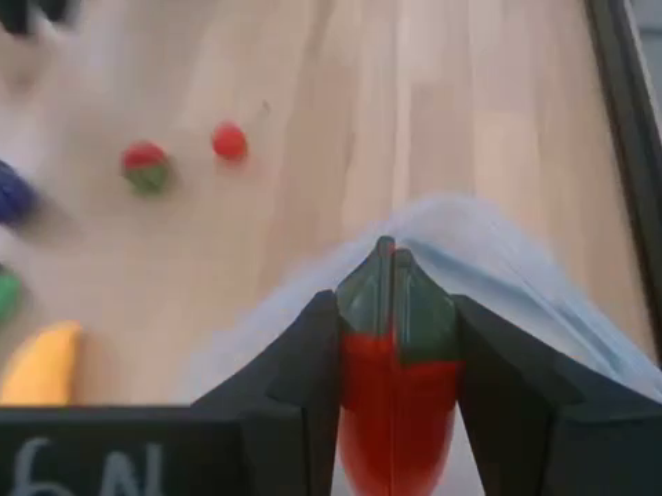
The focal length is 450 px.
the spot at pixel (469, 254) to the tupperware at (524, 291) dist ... 4.0 centimeters
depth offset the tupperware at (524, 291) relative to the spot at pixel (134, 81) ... -11.4 centimeters
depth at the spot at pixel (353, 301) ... 8.7 centimeters
